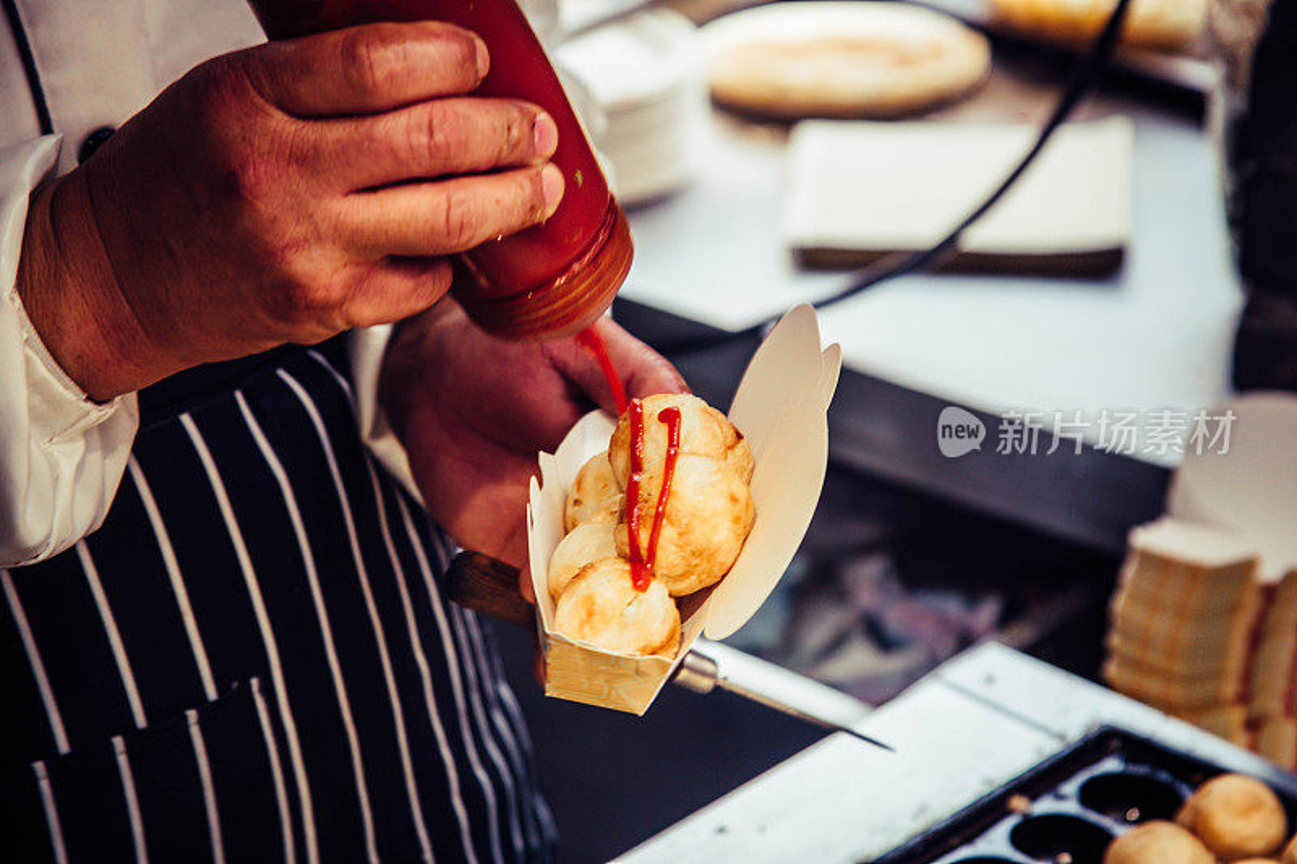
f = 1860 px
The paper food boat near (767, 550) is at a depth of 0.61 metres.
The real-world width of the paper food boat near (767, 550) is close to 0.08 metres.
